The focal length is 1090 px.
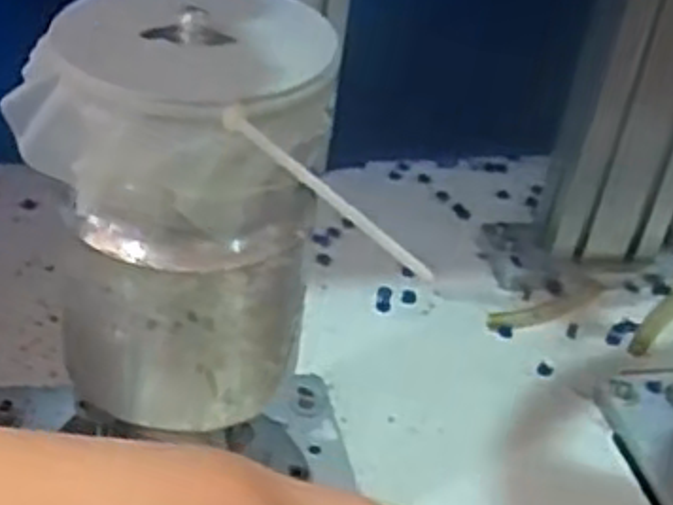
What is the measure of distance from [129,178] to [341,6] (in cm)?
46.3

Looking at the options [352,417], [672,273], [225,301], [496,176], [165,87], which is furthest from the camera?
[496,176]

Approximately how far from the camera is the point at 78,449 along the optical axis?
219 millimetres

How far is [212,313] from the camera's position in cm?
42.2

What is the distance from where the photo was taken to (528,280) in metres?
0.810

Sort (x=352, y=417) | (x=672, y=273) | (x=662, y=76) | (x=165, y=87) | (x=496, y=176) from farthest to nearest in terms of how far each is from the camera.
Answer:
(x=496, y=176) → (x=672, y=273) → (x=662, y=76) → (x=352, y=417) → (x=165, y=87)

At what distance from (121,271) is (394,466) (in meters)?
0.276

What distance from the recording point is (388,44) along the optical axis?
2.900ft

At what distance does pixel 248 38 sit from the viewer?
40.6 centimetres

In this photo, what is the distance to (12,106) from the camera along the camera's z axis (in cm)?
39.5

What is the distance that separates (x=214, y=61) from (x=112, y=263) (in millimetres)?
91

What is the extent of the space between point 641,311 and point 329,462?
0.933ft

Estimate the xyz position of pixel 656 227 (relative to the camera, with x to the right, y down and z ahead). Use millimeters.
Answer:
(224, -17, 818)

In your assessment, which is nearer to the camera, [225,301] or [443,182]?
[225,301]

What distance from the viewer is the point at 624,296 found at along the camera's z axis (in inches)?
31.92

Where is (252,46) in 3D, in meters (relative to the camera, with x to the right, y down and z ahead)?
(-0.031, -0.076, 0.403)

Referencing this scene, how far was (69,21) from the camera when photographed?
0.406 metres

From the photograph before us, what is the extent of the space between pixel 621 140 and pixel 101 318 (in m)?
0.454

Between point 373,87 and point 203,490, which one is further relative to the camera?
point 373,87

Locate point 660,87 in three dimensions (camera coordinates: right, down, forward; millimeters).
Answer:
(208, -107, 753)

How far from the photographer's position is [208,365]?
1.432ft

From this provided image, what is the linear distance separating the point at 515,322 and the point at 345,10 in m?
0.260

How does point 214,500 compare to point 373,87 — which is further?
point 373,87
